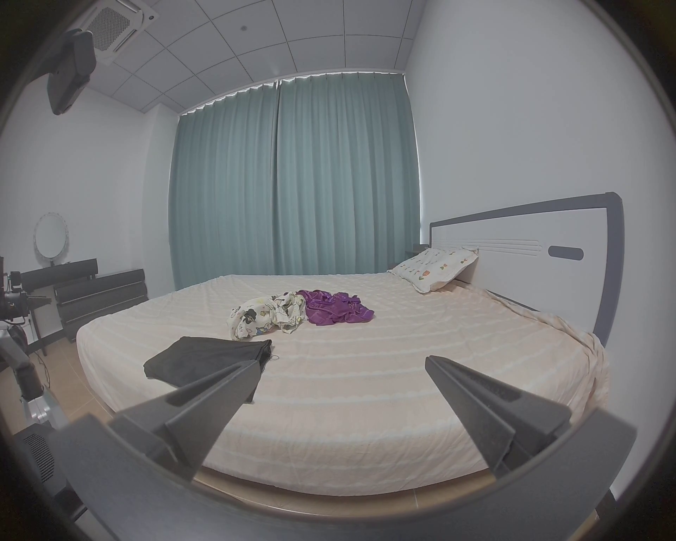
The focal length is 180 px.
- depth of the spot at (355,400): 30 cm
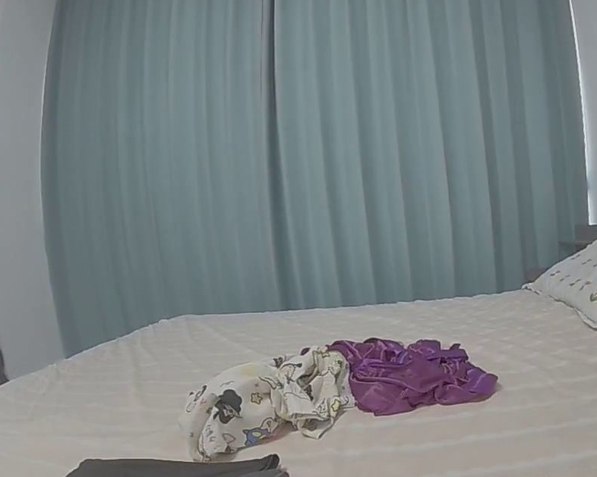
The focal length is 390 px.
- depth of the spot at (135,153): 241 cm
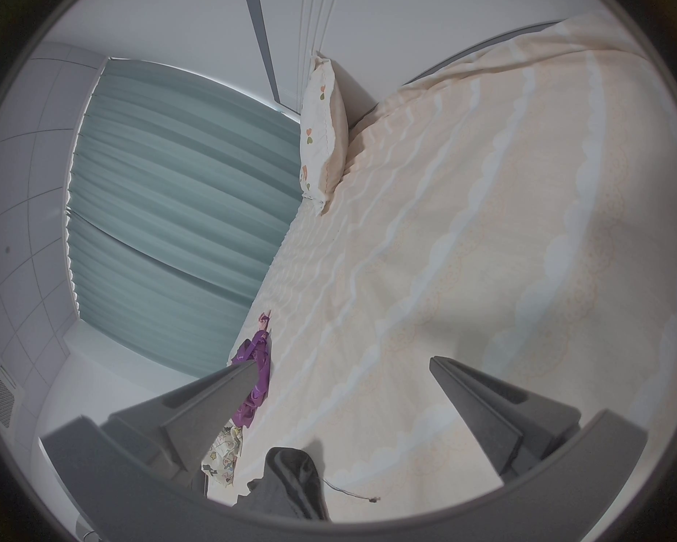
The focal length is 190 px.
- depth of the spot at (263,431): 28 cm
